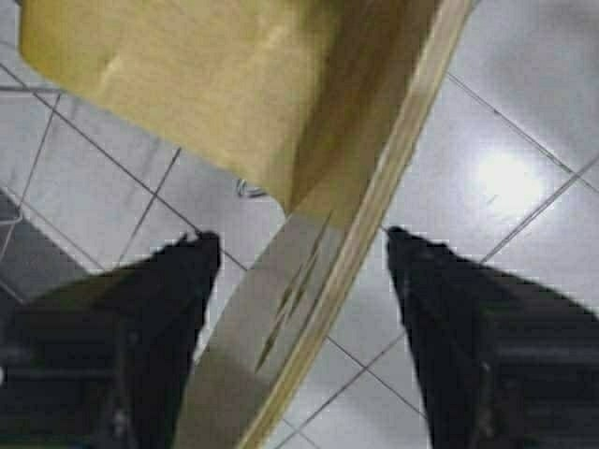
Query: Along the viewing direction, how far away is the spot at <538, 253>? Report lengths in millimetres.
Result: 1032 millimetres
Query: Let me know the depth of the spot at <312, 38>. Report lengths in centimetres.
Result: 60.5 centimetres
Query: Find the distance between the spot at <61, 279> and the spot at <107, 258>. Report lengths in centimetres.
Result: 17.4 centimetres
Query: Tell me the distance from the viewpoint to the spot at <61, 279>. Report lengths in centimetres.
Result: 144.9 centimetres
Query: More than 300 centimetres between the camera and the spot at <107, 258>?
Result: no
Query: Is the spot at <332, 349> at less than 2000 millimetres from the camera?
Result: yes
